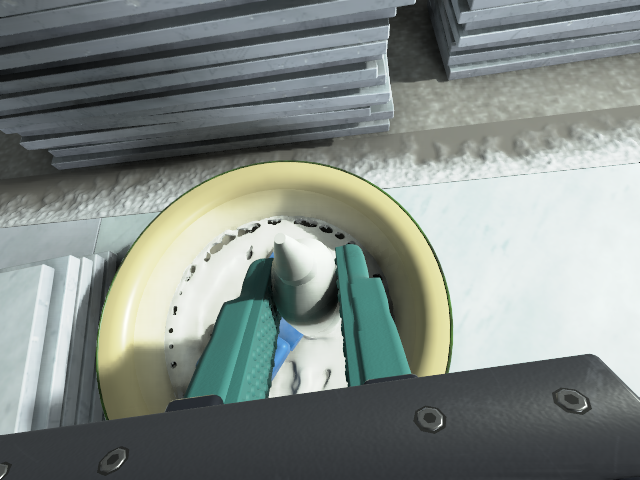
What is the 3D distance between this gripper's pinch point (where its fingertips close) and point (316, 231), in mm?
91

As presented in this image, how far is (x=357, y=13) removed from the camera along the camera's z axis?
0.22m

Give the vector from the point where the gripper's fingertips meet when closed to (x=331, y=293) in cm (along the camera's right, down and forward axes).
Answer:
(0.9, 0.5, -2.6)

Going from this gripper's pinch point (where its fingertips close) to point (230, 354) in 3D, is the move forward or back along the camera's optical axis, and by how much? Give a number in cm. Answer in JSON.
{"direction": "back", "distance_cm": 5.6}

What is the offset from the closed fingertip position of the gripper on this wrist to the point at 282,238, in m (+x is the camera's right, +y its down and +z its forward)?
(-0.005, -0.014, -0.054)

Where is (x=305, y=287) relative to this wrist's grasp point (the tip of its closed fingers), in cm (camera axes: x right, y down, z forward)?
(0.0, 0.2, -3.4)

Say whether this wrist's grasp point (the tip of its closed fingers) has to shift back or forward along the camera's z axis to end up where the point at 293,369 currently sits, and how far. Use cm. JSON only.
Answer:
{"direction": "forward", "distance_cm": 5.9}

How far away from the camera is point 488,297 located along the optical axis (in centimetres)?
23.5

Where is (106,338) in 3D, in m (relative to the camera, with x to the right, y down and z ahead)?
(-0.117, 0.054, 0.198)

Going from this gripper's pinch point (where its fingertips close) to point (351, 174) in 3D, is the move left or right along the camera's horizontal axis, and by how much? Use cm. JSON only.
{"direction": "right", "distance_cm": 2.4}

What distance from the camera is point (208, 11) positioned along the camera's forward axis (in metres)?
0.21

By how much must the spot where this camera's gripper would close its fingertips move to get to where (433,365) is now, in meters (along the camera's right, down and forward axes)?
(0.059, 0.046, 0.020)

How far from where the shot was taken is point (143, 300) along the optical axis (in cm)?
21.5

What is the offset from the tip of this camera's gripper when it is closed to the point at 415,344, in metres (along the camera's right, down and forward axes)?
(0.053, 0.039, 0.032)

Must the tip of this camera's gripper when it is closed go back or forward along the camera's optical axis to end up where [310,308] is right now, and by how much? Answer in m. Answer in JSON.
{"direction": "back", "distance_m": 0.029}

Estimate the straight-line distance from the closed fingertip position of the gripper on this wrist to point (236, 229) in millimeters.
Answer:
111

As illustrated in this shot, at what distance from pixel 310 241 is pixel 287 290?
0.87 inches

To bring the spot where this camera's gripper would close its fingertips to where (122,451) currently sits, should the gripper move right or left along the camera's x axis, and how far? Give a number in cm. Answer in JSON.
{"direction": "left", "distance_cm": 2.7}

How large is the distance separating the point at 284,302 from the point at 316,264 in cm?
1.8

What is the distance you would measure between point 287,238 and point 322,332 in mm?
60
